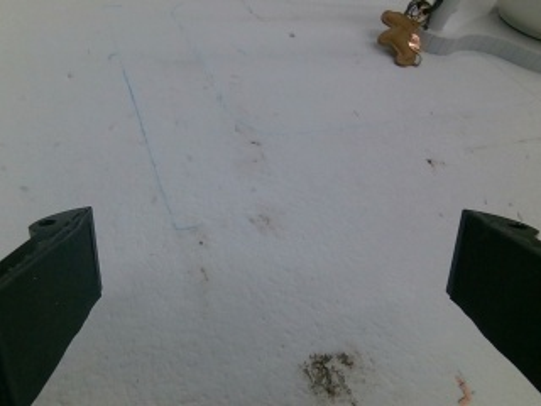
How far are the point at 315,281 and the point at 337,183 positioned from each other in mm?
66

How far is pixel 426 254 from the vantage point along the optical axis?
0.641 feet

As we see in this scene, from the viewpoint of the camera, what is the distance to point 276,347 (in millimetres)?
145

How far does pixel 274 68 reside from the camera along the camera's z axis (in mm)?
271

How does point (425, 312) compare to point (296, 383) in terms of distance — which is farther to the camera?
point (425, 312)

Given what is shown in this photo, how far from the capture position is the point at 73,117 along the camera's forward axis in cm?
19.3

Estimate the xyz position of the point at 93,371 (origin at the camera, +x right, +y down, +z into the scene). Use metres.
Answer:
(-0.062, 0.059, 0.123)

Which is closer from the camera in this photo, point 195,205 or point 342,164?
point 195,205

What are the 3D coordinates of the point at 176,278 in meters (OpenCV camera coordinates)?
(-0.040, 0.032, 0.152)

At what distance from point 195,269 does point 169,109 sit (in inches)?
4.26

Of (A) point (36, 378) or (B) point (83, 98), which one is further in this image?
(B) point (83, 98)

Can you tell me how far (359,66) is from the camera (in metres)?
0.30

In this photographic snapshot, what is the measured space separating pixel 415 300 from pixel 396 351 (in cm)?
2.9

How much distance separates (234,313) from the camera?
149mm

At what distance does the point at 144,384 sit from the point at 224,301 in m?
0.04

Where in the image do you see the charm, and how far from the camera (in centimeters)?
(401, 34), 32.5 centimeters

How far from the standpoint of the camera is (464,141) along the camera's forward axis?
27.0 centimetres

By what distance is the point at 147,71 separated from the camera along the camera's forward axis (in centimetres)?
23.4
